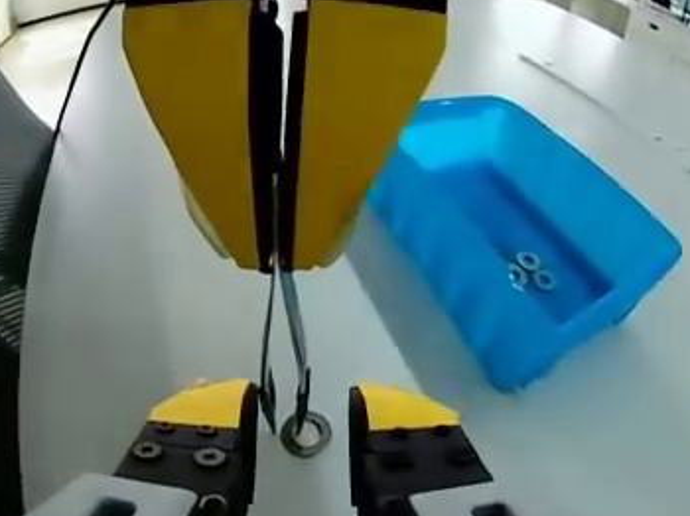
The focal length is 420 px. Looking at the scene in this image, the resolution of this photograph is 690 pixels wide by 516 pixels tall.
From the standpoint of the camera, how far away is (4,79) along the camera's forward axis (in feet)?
0.746

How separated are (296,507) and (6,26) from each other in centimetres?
478.8

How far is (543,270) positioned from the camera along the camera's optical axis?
22.0 cm

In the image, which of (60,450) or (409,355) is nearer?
(60,450)

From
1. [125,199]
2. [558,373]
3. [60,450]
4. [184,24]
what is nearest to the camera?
[184,24]

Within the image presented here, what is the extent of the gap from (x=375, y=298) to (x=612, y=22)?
3.544m

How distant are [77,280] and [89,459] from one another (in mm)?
100

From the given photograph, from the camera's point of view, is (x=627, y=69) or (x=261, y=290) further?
(x=627, y=69)

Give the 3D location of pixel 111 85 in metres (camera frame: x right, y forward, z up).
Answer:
(-0.238, 0.351, 0.171)

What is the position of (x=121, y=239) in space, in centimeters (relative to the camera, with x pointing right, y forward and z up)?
(-12.5, 21.1, 0.8)

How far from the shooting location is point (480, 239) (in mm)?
160

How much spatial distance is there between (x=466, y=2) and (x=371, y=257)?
795 mm

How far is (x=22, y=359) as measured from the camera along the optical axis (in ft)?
0.491

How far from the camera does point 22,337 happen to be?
15.7 cm

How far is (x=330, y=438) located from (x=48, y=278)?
6.52 inches

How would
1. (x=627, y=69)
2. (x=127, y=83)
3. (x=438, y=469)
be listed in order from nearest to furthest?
(x=438, y=469), (x=127, y=83), (x=627, y=69)

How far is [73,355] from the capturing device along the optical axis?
0.519 ft

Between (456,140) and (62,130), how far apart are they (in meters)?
0.320

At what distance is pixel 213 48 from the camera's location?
52mm

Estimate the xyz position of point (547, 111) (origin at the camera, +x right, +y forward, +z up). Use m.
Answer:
(0.214, 0.380, 0.144)

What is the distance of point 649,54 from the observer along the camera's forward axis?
0.744 m

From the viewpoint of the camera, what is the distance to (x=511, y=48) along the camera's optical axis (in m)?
0.530

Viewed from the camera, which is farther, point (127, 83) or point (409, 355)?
point (127, 83)
